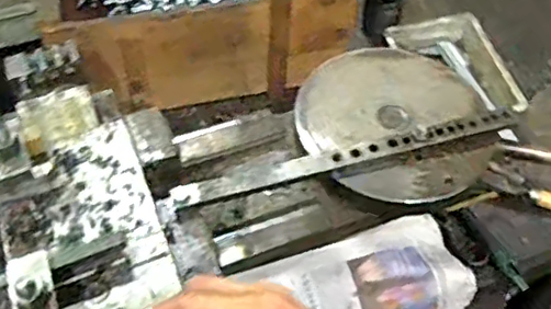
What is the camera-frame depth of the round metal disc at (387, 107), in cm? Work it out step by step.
Opposite edges: (294, 109), (485, 109)
Physical size across the line of sight: about 18.5 cm
Apparent size = 485 - 294 = 191 px
Focal length: about 650 px
Distance from the camera = focal length * physical size / apparent size = 650 * 18.5 / 191 = 63.0 cm
